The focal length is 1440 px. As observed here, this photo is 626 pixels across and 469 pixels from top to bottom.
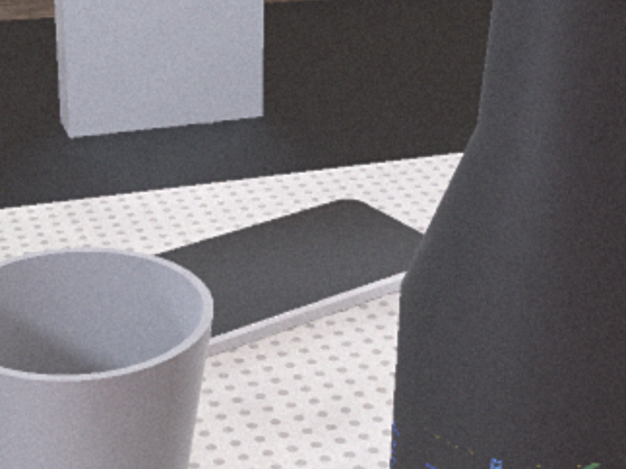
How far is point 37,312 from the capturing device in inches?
17.92

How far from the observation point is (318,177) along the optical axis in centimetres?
72.3

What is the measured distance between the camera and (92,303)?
0.459 m

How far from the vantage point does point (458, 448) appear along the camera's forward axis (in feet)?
1.008

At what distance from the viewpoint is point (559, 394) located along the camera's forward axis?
11.59 inches

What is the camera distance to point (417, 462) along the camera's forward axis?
318mm

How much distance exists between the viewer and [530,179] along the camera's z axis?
0.289m
